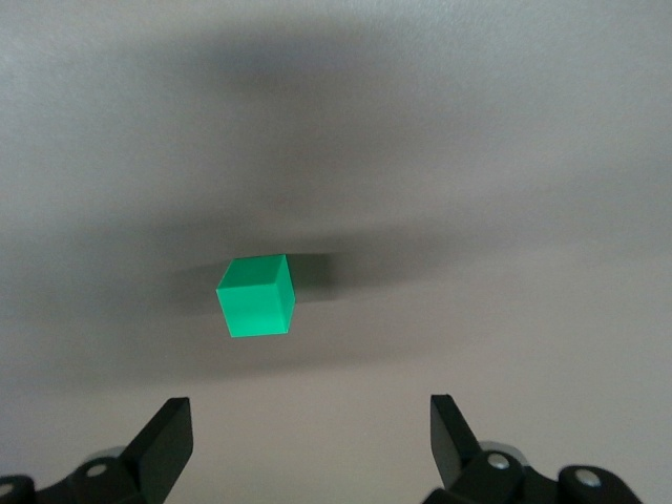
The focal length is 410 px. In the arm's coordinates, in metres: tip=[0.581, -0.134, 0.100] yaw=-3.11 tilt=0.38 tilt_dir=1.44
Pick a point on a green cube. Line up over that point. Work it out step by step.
Green cube: pixel (255, 291)
Spot straight below the gripper: (330, 265)
Offset right in the image ≈ -0.041 m
Offset up in the image ≈ 0.002 m
Image right, in the arm's axes = (cos(yaw), sin(yaw)) = (cos(-3.11), sin(-3.11)) = (-1.000, -0.032)
Image up, in the arm's axes = (-sin(yaw), cos(yaw)) = (0.032, -1.000)
Move = offset right × image right + offset up × image up = -0.041 × (-1.000, -0.032) + 0.002 × (0.032, -1.000) = (0.041, -0.001) m
Goal = tip + move = (0.581, -0.134) + (0.041, -0.001) = (0.622, -0.135) m
Length of the move = √(0.041² + (-0.001)²) = 0.041 m
Lined up before the move (within 0.02 m)? 0.041 ≥ 0.02, so no
